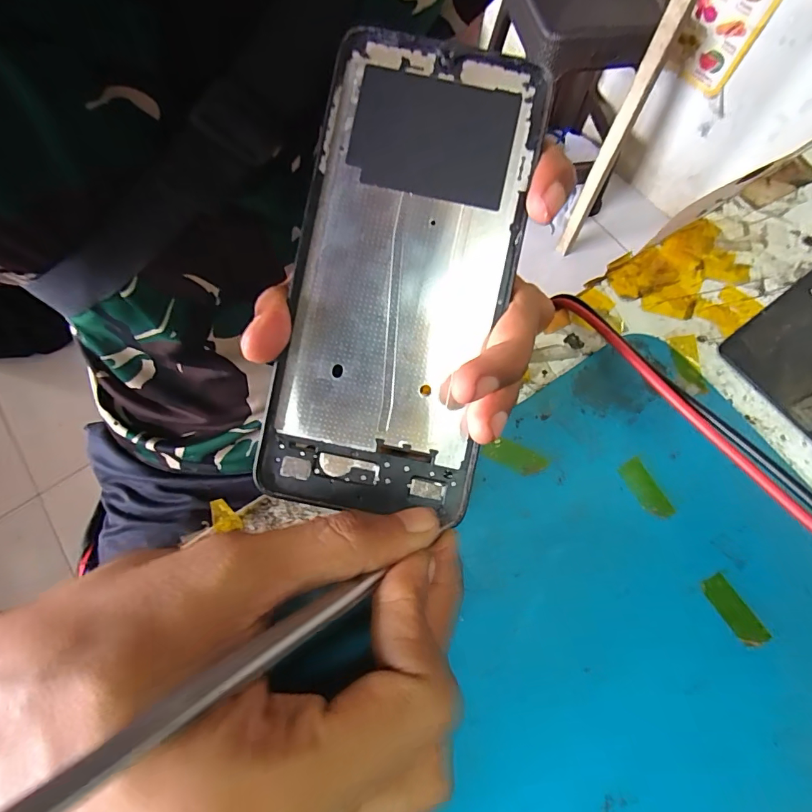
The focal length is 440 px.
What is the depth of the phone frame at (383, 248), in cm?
15.2
